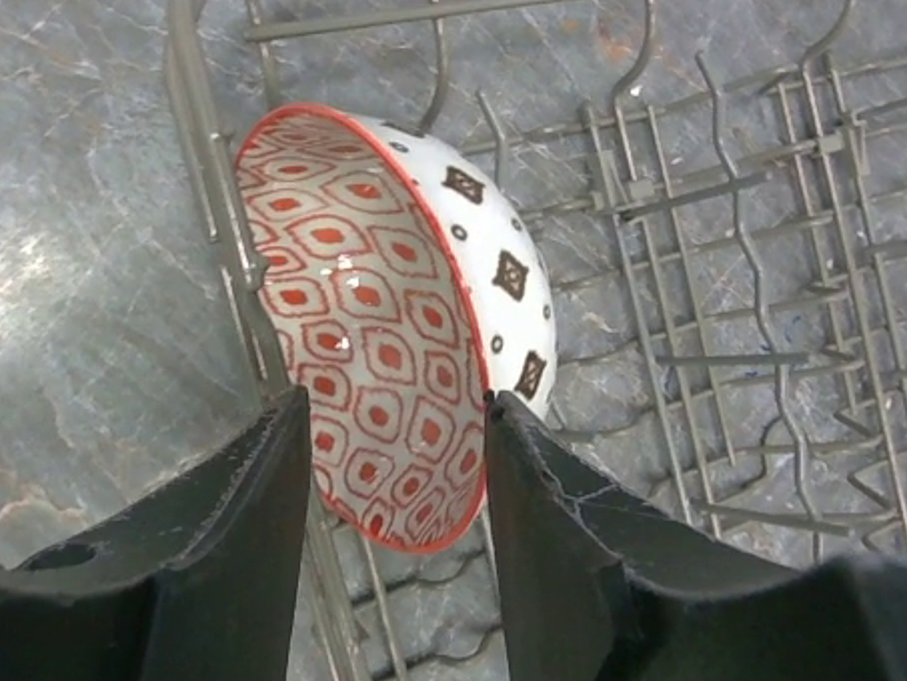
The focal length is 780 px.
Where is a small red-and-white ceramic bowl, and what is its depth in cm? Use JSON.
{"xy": [409, 305], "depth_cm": 24.4}
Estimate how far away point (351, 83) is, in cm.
27.3
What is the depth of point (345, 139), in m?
0.201
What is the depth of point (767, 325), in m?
0.333
